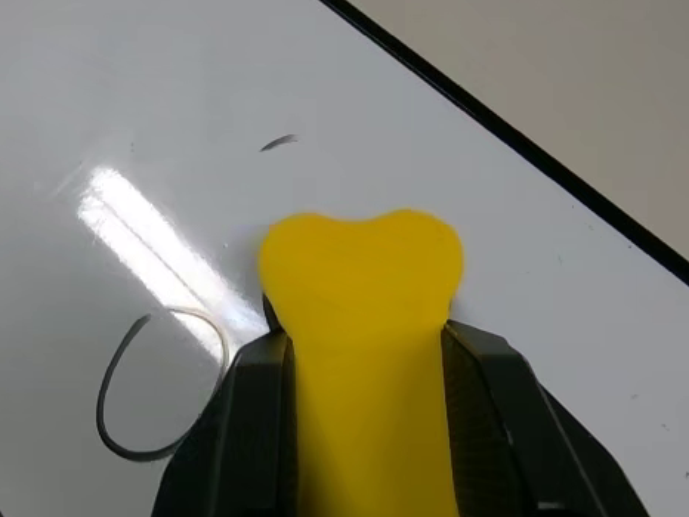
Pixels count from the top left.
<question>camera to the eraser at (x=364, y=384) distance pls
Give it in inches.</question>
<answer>3.6 inches</answer>
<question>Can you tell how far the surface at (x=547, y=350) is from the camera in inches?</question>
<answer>4.8 inches</answer>
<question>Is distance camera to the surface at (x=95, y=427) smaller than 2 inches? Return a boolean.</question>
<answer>false</answer>
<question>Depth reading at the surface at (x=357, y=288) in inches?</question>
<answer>3.9 inches</answer>
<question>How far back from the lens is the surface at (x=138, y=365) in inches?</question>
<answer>4.5 inches</answer>
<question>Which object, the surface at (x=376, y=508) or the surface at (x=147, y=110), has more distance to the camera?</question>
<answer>the surface at (x=147, y=110)</answer>
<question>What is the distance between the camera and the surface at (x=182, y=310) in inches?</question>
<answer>4.7 inches</answer>
